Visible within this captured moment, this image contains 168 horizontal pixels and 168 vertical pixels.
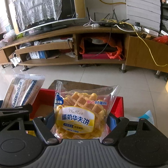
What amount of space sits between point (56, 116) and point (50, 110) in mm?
197

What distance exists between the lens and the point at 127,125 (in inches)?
2.99

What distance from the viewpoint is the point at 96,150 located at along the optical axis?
46 mm

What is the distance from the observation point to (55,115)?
0.118 m

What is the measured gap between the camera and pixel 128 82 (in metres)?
0.735

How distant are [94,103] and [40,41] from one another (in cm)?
84.7

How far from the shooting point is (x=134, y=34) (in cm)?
55.7

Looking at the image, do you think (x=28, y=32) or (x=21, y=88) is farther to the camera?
(x=28, y=32)

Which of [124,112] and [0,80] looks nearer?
[124,112]

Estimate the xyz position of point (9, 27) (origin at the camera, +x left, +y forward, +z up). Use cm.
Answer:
(113.6, 96.0, 91.1)

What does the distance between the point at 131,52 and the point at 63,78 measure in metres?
0.603

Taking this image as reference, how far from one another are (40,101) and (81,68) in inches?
26.01

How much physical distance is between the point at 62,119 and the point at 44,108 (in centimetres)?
22.0

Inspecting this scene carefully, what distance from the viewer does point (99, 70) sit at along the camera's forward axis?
2.881 feet

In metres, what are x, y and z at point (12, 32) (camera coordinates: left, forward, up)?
(0.985, 0.926, 0.753)

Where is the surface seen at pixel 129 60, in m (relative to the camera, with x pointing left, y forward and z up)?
(-0.344, 0.661, 0.184)

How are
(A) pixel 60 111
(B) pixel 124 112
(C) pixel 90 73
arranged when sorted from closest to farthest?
(A) pixel 60 111 → (B) pixel 124 112 → (C) pixel 90 73

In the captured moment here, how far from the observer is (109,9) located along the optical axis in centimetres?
74.3

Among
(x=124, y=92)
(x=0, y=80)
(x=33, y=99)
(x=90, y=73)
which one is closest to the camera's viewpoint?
(x=33, y=99)

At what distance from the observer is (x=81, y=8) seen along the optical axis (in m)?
0.650

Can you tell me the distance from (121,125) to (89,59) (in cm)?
74.6

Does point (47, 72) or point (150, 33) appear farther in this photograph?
point (47, 72)

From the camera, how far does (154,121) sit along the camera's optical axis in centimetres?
46.2
